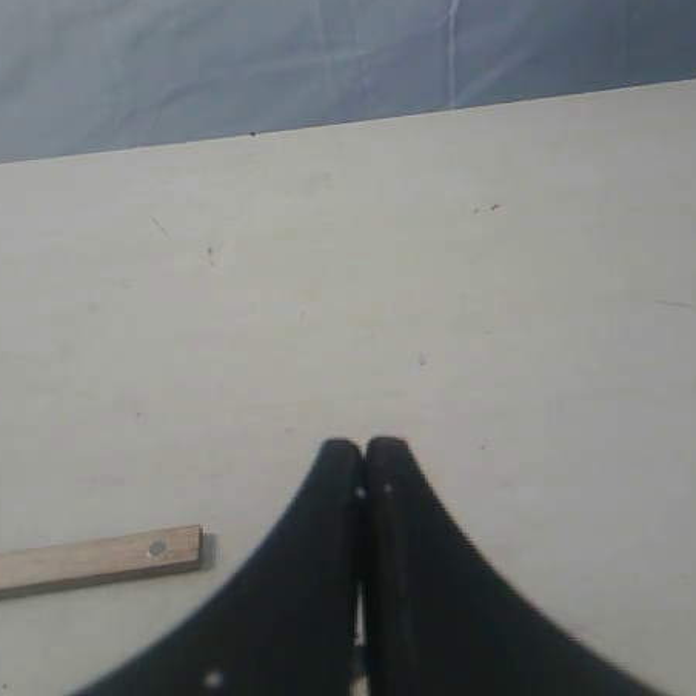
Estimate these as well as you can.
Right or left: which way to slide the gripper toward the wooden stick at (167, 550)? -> Left.
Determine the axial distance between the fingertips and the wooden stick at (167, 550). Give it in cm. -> Roughly 16.6 centimeters.
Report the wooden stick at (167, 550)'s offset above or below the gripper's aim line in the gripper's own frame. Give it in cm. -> Down by 14.2 centimeters.
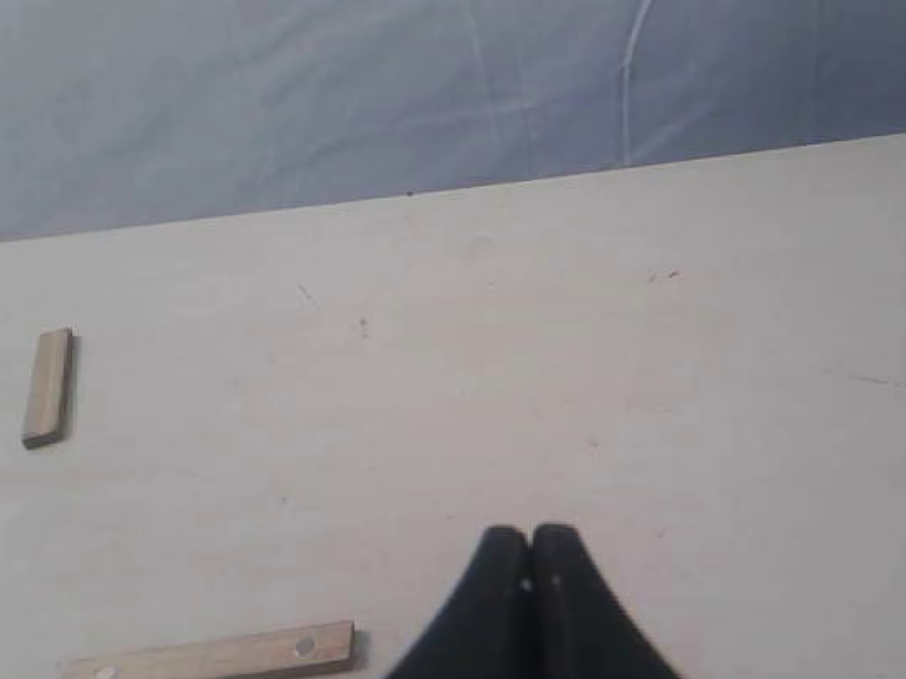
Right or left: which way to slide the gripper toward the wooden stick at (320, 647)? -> Left.
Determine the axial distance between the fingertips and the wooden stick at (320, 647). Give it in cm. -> Roughly 16.6 centimeters.
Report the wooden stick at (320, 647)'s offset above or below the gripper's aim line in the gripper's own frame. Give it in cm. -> Down by 14.3 centimeters.
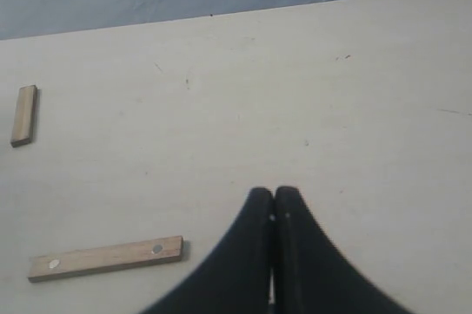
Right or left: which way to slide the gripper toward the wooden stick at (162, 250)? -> Left.
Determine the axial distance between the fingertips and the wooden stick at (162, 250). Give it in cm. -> Roughly 16.5 centimeters.
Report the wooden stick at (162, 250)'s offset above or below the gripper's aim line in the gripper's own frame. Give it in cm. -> Down by 14.2 centimeters.
